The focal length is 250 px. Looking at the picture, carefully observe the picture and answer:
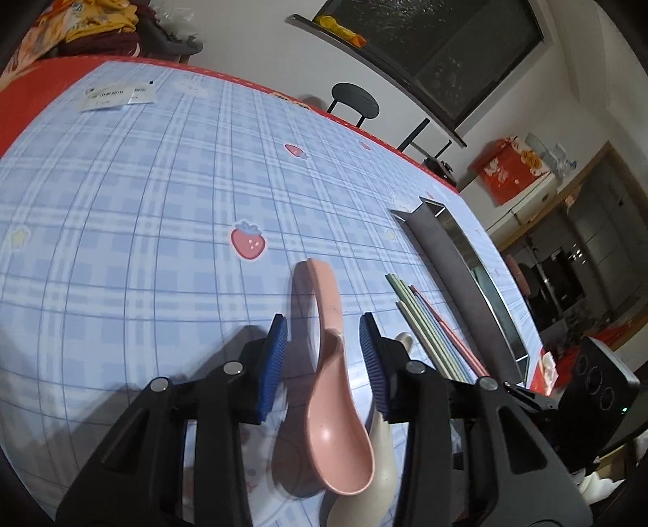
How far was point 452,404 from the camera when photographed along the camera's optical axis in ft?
0.207

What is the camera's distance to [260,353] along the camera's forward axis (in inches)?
3.28

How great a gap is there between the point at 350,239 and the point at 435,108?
1.716 meters

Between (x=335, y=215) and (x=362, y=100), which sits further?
(x=362, y=100)

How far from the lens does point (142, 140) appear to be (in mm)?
146

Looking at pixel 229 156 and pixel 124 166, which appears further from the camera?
pixel 229 156

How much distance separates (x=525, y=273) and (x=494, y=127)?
1213mm

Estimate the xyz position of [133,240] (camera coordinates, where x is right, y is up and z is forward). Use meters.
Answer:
(-0.106, 0.011, 0.108)

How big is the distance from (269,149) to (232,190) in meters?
0.090

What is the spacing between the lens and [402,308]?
20.6cm

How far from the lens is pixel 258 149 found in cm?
22.7

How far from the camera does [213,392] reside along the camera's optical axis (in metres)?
0.061

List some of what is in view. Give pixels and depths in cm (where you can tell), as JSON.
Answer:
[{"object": "long metal tray", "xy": [453, 267], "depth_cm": 27.5}, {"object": "bench", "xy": [141, 223], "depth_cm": 11.7}, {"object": "white paper slip", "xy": [117, 95]}, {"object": "cream spoon", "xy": [382, 458], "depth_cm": 11.2}]

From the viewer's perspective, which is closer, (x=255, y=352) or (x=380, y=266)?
(x=255, y=352)

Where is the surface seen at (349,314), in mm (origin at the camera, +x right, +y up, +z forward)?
(18, -38, 171)

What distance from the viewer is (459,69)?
1128 mm

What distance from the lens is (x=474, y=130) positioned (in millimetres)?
1490

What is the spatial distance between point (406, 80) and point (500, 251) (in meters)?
1.725
